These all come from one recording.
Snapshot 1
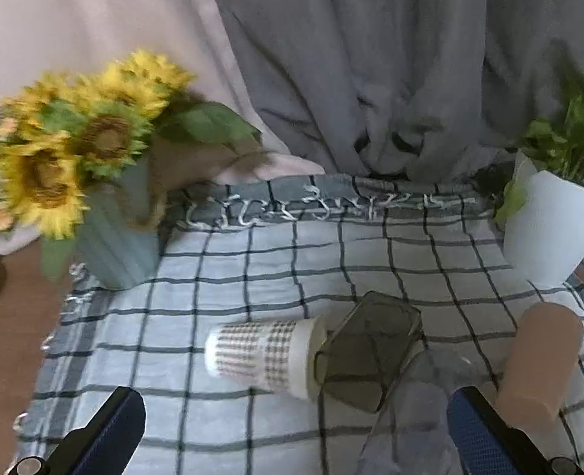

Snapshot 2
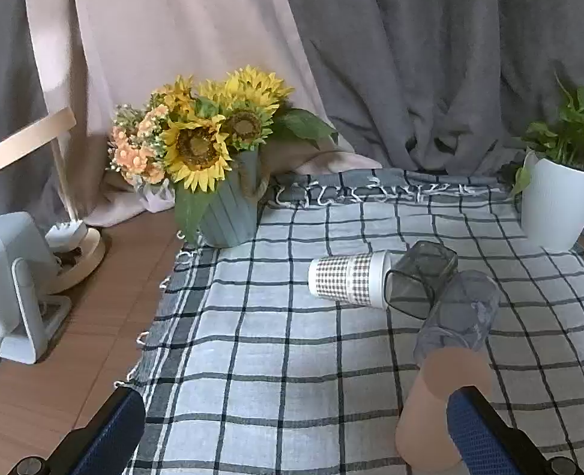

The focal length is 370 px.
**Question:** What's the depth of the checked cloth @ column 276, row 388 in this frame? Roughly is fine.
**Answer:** 14 in

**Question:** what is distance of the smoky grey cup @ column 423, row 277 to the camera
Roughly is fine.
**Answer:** 16 in

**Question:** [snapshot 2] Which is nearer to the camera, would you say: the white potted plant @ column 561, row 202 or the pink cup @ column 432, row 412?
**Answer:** The pink cup

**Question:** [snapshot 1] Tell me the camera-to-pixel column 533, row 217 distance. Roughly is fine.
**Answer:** 14 in

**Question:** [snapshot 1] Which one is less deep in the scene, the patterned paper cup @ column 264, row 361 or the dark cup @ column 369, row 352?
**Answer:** The patterned paper cup

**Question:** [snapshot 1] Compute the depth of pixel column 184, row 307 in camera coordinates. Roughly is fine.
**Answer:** 16 in

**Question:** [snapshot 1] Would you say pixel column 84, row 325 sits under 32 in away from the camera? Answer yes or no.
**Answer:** Yes

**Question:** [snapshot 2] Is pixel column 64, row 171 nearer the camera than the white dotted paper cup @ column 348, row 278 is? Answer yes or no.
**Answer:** No

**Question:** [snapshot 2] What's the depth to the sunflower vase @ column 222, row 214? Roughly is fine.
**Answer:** 22 in

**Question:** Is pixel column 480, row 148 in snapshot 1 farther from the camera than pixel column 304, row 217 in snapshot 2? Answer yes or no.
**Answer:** No

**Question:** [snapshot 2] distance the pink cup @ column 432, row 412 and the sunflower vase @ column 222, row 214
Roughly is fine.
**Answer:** 17 in

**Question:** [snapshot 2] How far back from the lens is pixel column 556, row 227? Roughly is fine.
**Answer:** 19 in

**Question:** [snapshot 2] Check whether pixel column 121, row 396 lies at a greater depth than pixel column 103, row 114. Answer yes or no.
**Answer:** No

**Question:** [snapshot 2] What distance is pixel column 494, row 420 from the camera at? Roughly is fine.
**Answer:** 3 in

